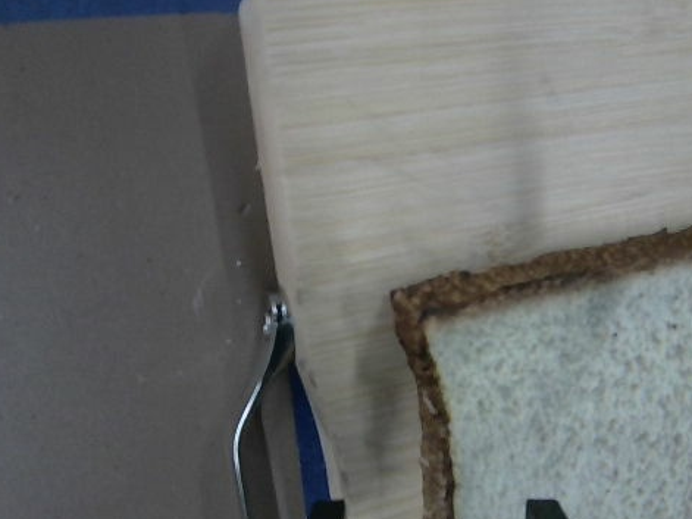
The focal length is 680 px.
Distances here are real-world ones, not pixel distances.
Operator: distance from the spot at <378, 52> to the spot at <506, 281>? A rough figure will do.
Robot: Roughly 2 inches
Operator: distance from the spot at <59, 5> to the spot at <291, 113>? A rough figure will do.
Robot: Roughly 2 inches
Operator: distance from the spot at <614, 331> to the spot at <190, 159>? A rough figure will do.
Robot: Roughly 4 inches
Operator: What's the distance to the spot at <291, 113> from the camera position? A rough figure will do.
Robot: Roughly 5 inches
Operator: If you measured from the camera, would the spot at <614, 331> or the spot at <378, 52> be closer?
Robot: The spot at <378, 52>
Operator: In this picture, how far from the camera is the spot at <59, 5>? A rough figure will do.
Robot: Roughly 5 inches
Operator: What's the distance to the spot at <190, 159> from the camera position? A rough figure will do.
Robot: Roughly 6 inches
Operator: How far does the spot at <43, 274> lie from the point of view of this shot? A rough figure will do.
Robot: Roughly 6 inches
